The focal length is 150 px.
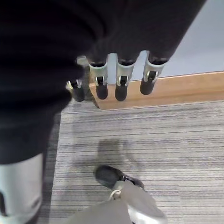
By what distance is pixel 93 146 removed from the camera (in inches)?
23.25

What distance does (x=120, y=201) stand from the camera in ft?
0.82

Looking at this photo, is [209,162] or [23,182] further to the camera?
[209,162]

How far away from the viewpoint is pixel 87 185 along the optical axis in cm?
53.9

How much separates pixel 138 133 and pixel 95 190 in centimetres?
26.1

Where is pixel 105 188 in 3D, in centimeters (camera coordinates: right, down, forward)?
(-2.3, 27.6, 52.9)

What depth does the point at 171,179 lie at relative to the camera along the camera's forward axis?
533 millimetres

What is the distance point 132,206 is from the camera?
253mm

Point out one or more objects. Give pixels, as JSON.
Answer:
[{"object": "wooden board", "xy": [180, 88]}]

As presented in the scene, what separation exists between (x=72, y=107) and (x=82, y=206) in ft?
1.30

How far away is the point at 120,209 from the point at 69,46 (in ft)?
0.74

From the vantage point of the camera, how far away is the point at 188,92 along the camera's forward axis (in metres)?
0.55

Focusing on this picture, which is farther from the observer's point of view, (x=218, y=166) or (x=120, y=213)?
(x=218, y=166)

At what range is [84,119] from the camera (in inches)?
25.16

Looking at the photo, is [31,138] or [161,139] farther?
[161,139]

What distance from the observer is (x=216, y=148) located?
1.846ft

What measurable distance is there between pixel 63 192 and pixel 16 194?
571 mm

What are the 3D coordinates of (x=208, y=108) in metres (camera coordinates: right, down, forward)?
(0.370, -0.013, 0.617)
